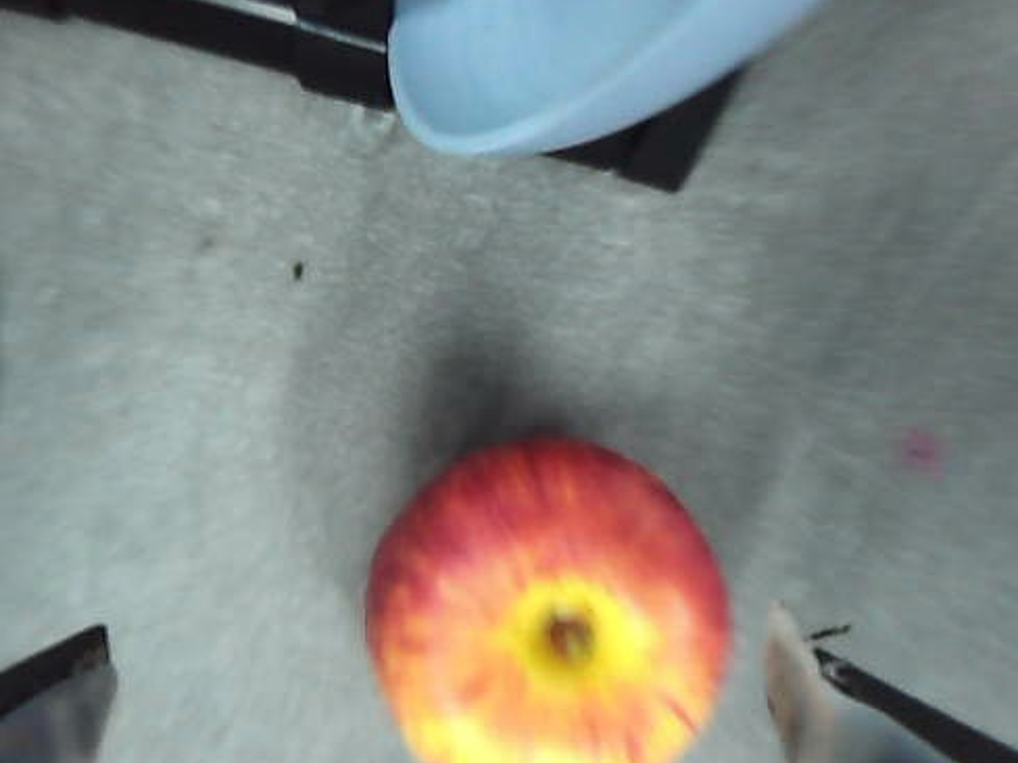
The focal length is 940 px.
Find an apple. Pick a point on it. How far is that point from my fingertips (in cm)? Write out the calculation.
Where the fingertips would meet: pixel (449, 653), depth ~ 13.4 cm
Apple: pixel (547, 620), depth ~ 17.0 cm
Ahead = object depth - fingertip depth = 17.0 - 13.4 = 3.6 cm
Right of the fingertips ~ 1.8 cm
Down from the fingertips ~ 0.1 cm
Distance = sqrt(ahead**2 + right**2 + down**2) = sqrt(3.6**2 + 1.8**2 + 0.1**2) = 4.0 cm
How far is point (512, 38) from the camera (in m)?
0.193
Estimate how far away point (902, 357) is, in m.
0.235
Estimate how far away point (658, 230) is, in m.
0.239
